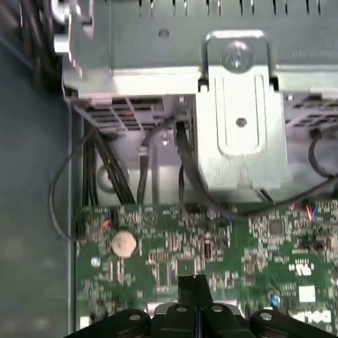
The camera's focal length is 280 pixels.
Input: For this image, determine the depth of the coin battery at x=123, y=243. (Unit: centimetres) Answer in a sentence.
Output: The distance between the lens and the coin battery at x=123, y=243 is 21.9 centimeters.
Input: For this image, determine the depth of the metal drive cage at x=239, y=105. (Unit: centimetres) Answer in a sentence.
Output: The distance between the lens and the metal drive cage at x=239, y=105 is 15.1 centimeters.
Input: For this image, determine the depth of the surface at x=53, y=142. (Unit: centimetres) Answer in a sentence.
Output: The distance between the lens and the surface at x=53, y=142 is 19.6 centimeters.
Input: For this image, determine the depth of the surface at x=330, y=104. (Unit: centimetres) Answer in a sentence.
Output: The distance between the lens and the surface at x=330, y=104 is 18.0 centimeters.
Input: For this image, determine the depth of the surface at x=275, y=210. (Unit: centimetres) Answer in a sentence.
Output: The distance between the lens and the surface at x=275, y=210 is 22.4 centimeters.
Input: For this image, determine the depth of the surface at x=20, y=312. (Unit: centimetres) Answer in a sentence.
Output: The distance between the lens and the surface at x=20, y=312 is 15.1 centimeters.
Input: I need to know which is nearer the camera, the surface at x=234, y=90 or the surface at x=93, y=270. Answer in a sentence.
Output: Between the surface at x=234, y=90 and the surface at x=93, y=270, the one closer to the camera is the surface at x=234, y=90.
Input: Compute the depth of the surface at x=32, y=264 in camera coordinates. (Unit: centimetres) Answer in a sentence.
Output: The depth of the surface at x=32, y=264 is 16.5 centimeters.
